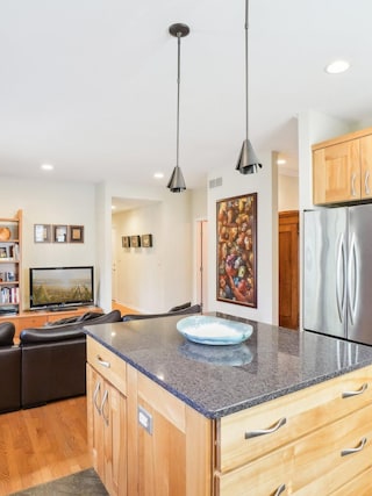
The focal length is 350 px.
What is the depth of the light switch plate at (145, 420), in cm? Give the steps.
Opposite edges: (138, 406), (150, 434)
Real size ≈ 12.4 cm
Apparent size = √((150 − 138)² + (434 − 406)²) = 30 px
Depth = focal length × real size ÷ apparent size = 350 × 12.4 ÷ 30 = 144.7 cm
